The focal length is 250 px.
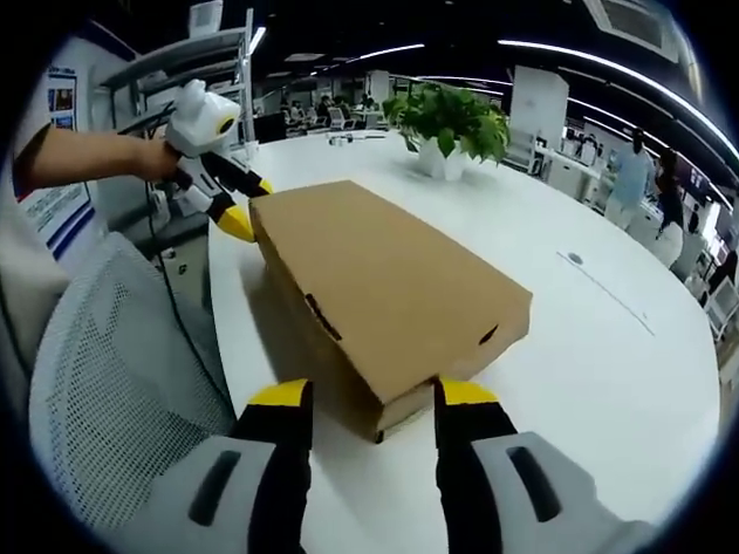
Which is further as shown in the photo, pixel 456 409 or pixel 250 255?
pixel 250 255

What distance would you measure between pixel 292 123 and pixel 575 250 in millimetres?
6600

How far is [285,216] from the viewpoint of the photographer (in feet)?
0.72

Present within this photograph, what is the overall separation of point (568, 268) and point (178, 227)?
2.55 m

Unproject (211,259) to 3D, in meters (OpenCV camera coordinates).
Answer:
(-0.268, -0.029, 0.356)

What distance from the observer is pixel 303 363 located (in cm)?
22.6

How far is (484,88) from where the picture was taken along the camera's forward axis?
13.516ft

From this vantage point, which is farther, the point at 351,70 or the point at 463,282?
the point at 351,70

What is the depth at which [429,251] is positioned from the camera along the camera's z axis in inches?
7.10

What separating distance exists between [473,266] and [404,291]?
60 millimetres

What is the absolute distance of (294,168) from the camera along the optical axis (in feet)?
2.51

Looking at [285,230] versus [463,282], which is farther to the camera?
[285,230]

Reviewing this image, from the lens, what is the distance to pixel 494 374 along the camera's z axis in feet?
0.70

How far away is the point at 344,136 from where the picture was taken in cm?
119.7

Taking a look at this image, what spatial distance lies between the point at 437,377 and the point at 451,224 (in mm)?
390

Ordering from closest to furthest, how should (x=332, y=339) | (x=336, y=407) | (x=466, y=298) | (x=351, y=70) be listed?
(x=332, y=339) < (x=466, y=298) < (x=336, y=407) < (x=351, y=70)

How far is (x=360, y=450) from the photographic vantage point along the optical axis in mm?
163

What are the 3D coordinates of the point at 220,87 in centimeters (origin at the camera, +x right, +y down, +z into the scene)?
(-190.8, -241.4, 200.2)

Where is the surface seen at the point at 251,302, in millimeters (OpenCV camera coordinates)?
(-149, 33, 286)

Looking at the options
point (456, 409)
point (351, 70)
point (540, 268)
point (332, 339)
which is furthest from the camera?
point (351, 70)

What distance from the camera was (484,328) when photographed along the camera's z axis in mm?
129

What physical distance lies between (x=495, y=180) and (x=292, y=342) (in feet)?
2.63

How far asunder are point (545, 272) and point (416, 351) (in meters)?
0.35
